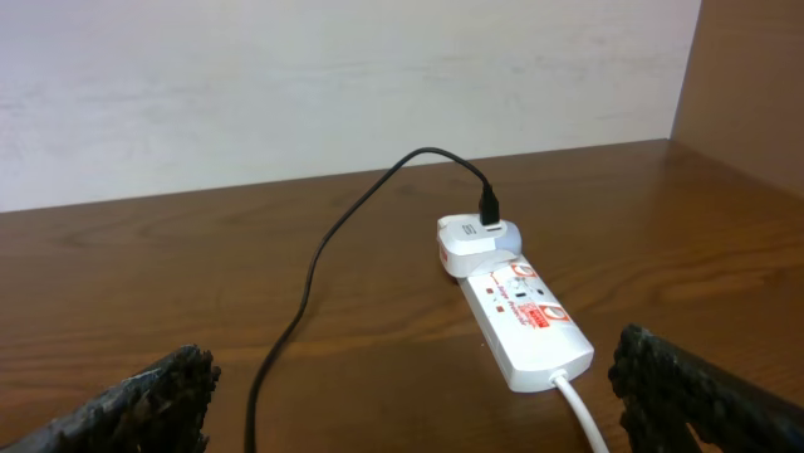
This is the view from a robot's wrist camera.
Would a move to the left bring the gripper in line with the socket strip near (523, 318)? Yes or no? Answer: No
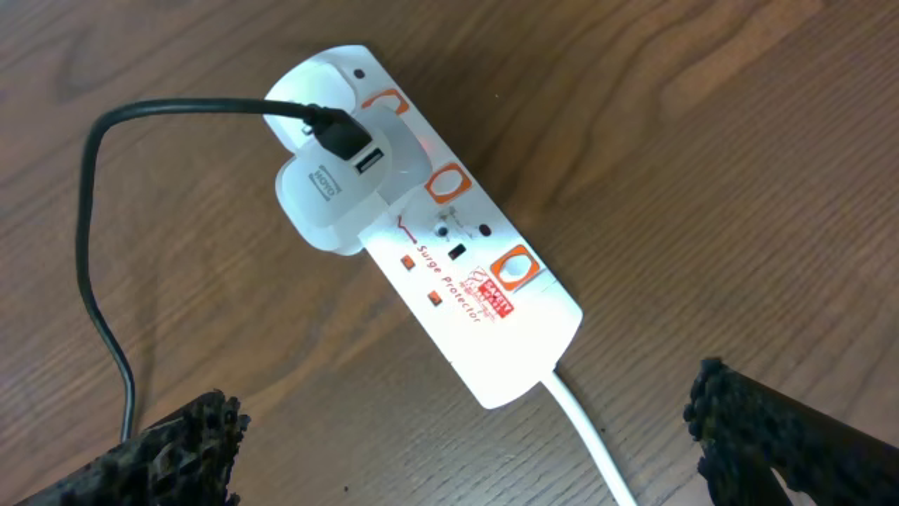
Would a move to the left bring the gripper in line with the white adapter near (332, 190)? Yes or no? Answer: Yes
